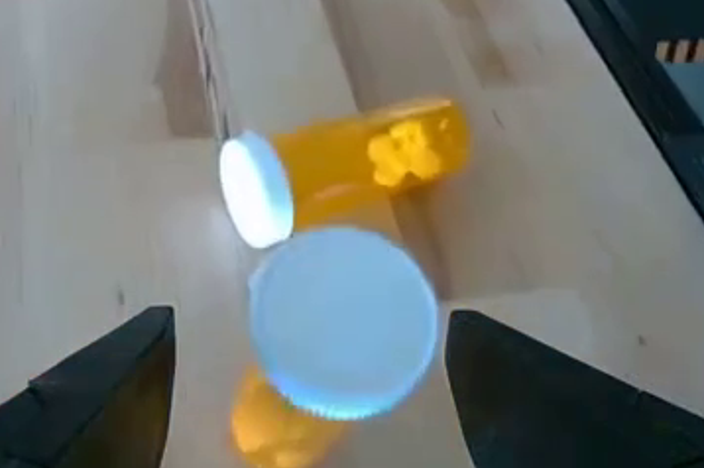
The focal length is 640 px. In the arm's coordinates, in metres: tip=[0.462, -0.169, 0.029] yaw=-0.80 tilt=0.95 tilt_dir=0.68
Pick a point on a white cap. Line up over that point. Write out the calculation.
White cap: at (343, 299)
Where the gripper would land: (324, 340)
Gap right in the picture ≈ -0.003 m
Gap up in the picture ≈ -0.006 m (as if seen from straight overhead; perspective puts the point's pixel above the landing spot)
Picture right, in the arm's axes = (cos(yaw), sin(yaw)) = (cos(-0.80), sin(-0.80)) = (0.697, -0.717)
Picture up, in the arm's axes = (-sin(yaw), cos(yaw)) = (0.717, 0.697)
Move = gap right * picture right + gap up * picture up = -0.003 * (0.697, -0.717) + (-0.006) * (0.717, 0.697) = (-0.006, -0.002) m
New position = tip + move = (0.462, -0.169) + (-0.006, -0.002) = (0.456, -0.171) m
Distance to move = sqrt((-0.006)^2 + (-0.002)^2) = 0.006 m
Lined up before the move (within 0.02 m)? 0.006 < 0.02, so yes
